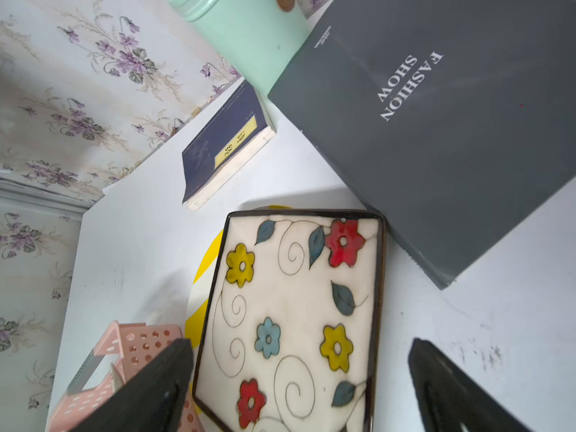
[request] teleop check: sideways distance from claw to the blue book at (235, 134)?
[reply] 9.7 cm left, approximately.
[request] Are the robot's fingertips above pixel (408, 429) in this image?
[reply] Yes.
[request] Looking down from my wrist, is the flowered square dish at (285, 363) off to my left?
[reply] yes
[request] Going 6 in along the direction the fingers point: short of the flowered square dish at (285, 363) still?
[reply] no
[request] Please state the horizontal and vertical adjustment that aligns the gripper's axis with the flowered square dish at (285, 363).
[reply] It's 1.1 cm left and 12.7 cm down.
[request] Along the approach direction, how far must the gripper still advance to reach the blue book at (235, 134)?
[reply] Looks like 32.1 cm.
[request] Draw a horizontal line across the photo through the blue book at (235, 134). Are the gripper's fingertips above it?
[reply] No.
